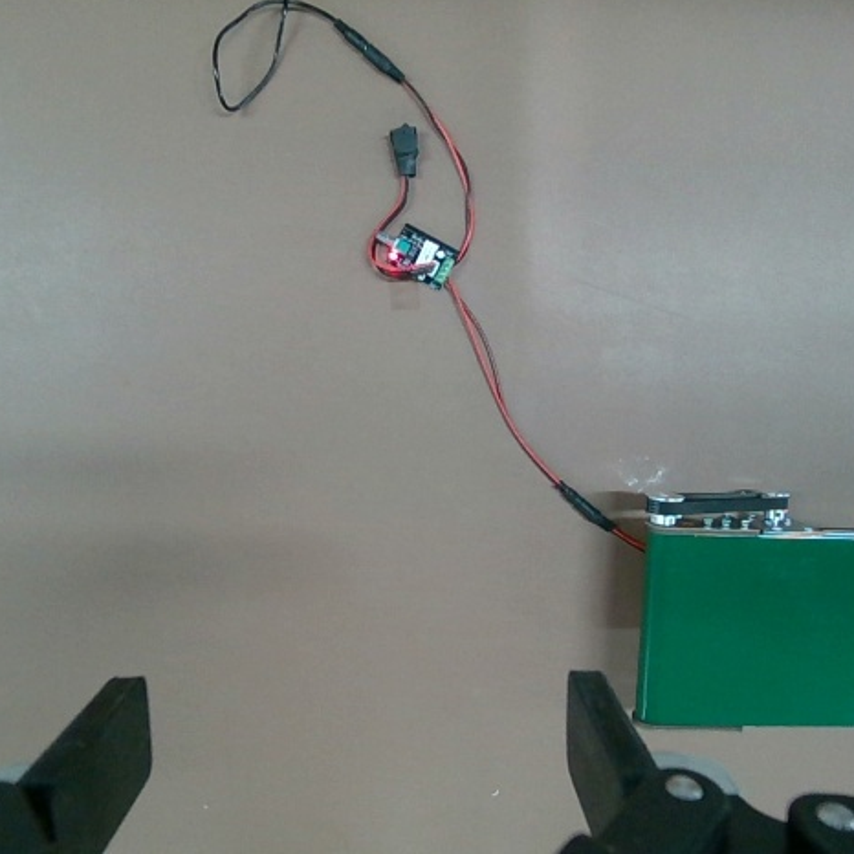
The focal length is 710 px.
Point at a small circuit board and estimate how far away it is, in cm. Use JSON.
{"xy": [415, 250], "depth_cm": 56.0}
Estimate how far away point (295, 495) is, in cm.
58.9
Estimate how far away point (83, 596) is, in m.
0.59
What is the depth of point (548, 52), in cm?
55.7
